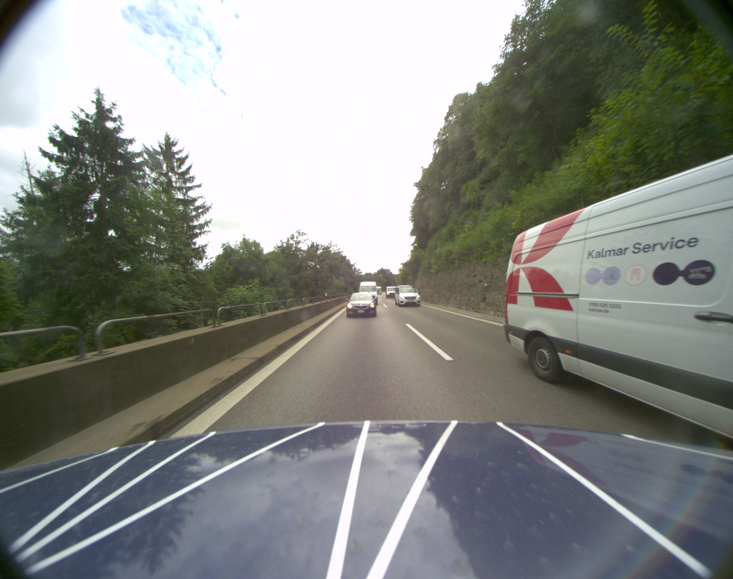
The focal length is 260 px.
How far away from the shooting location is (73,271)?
9981 millimetres

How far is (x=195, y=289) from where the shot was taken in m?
17.0

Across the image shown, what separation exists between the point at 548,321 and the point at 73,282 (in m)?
17.0

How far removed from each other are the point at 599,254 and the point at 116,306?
16499 mm

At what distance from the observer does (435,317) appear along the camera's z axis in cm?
1407

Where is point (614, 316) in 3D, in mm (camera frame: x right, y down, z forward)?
(2703, 268, 2821)

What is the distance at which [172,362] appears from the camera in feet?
13.1

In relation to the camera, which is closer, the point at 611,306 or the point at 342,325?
the point at 611,306

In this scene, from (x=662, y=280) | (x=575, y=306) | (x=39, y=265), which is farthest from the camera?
(x=39, y=265)

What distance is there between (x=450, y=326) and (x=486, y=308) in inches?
210

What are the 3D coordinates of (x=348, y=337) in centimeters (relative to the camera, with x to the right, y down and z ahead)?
(-70, 161, 914)

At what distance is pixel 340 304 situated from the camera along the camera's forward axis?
27.4 meters

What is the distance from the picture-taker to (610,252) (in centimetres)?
292

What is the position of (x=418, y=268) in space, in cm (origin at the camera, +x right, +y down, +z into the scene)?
(765, -360, 3902)

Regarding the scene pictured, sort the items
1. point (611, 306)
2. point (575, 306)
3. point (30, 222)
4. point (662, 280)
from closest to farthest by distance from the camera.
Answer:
point (662, 280), point (611, 306), point (575, 306), point (30, 222)

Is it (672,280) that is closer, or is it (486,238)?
(672,280)

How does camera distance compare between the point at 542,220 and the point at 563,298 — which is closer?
the point at 563,298

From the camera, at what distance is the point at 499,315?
5218mm

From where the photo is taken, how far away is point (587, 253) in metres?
3.23

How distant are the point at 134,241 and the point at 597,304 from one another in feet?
53.0

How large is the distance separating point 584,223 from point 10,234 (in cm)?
2904

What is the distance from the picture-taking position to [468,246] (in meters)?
19.5

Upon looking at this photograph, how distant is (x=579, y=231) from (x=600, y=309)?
1113mm
